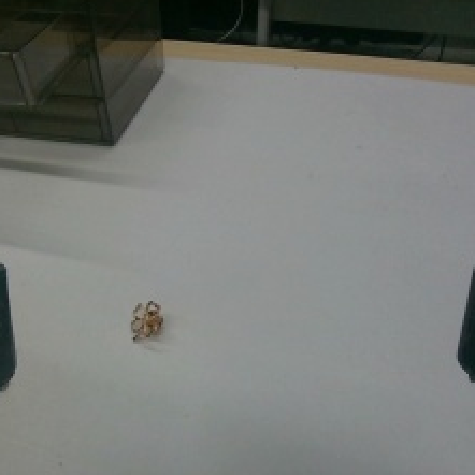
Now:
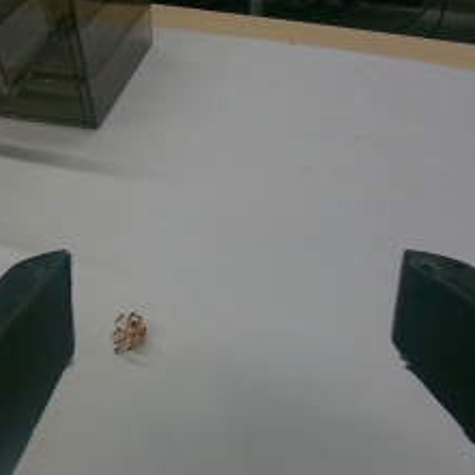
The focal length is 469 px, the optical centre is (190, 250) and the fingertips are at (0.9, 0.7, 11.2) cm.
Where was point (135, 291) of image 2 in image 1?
[151, 285]
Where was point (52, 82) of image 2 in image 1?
[73, 102]
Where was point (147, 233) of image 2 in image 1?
[162, 234]
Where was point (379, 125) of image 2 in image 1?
[381, 136]
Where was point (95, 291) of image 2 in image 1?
[114, 286]
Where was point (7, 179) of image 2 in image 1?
[30, 191]
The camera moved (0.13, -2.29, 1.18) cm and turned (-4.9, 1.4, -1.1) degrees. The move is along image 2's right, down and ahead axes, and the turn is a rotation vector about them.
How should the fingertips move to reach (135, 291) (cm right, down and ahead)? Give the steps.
Same point in image 1: (151, 285)
Lens distortion: small
Corrected for the turn = (151, 285) rotated by (4.9, -1.4, 1.1) degrees = (139, 244)
Disparity in y = 244 − 291 = -47 px
Pixels from centre = 244 − 250 = -6 px
Depth = (focal length × move down − pixels from centre × move ahead) ÷ disparity = (469 × (-2.29) − (-6) × 1.18) ÷ (-47) = (-1074.01 − (-7.08)) ÷ (-47) = -1066.93 ÷ (-47) = 22.7 cm
Right of the camera = (x − centre x) × depth ÷ focal length = (135 − 190) × 22.7 ÷ 469 = -2.7 cm
Down from the camera = (y − centre y) × depth ÷ focal length = (291 − 250) × 22.7 ÷ 469 = 2.0 cm
From the fingertips = (right, down, depth) − fingertips = (-2.7, 2.0, 22.7) − (0.9, 0.7, 11.2) = (-3.6, 1.3, 11.5) cm
If I closed now, would that point be between the fingertips? no
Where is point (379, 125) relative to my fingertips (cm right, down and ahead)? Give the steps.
Same point in image 1: (381, 136)
Lens distortion: small
Corrected for the turn = (381, 136) rotated by (4.9, -1.4, 1.1) degrees = (375, 98)
Disparity in y = 98 − 125 = -27 px
Pixels from centre = 98 − 250 = -152 px
Depth = (focal length × move down − pixels from centre × move ahead) ÷ disparity = (469 × (-2.29) − (-152) × 1.18) ÷ (-27) = (-1074.01 − (-179.36)) ÷ (-27) = -894.65 ÷ (-27) = 33.1 cm
Right of the camera = (x − centre x) × depth ÷ focal length = (379 − 190) × 33.1 ÷ 469 = 13.3 cm
Down from the camera = (y − centre y) × depth ÷ focal length = (125 − 250) × 33.1 ÷ 469 = -8.8 cm
From the fingertips = (right, down, depth) − fingertips = (13.3, -8.8, 33.1) − (0.9, 0.7, 11.2) = (12.4, -9.5, 21.9) cm
If I closed now, would that point be between the fingertips? no
